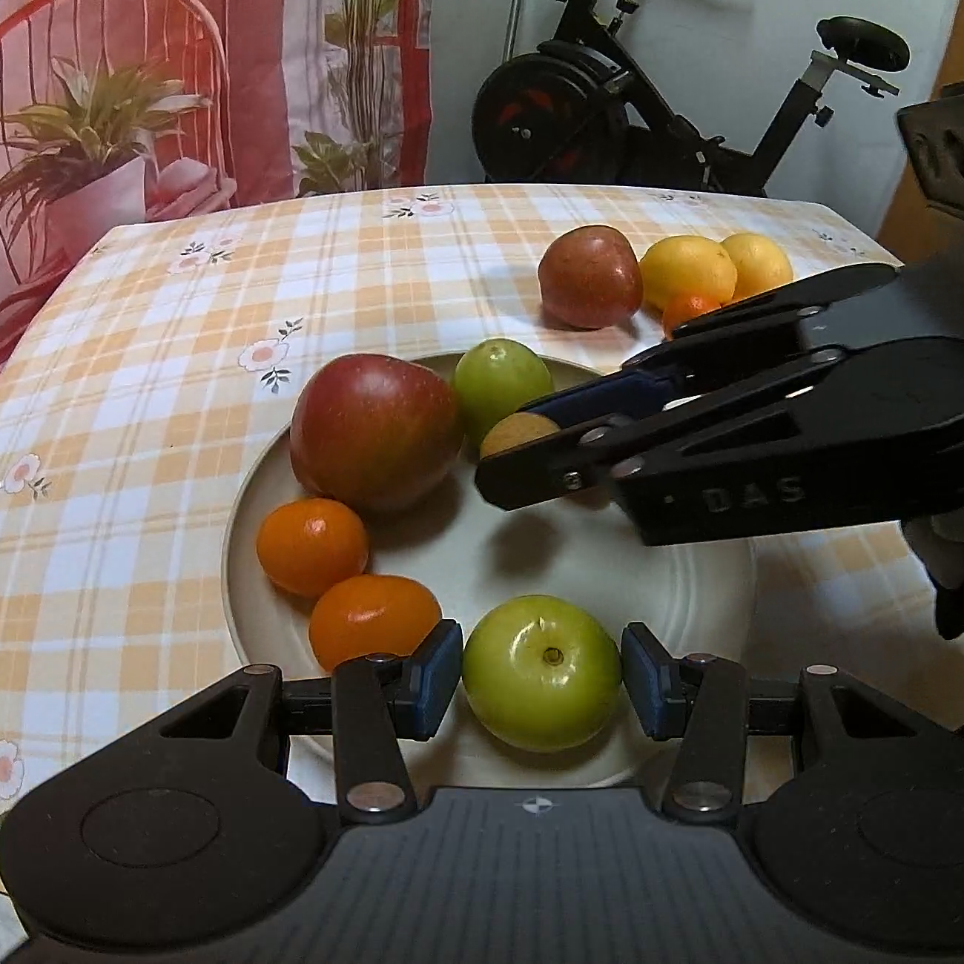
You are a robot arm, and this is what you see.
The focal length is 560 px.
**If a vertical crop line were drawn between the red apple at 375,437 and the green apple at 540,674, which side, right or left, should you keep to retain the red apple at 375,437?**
left

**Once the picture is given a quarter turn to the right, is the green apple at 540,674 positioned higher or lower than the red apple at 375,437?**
lower

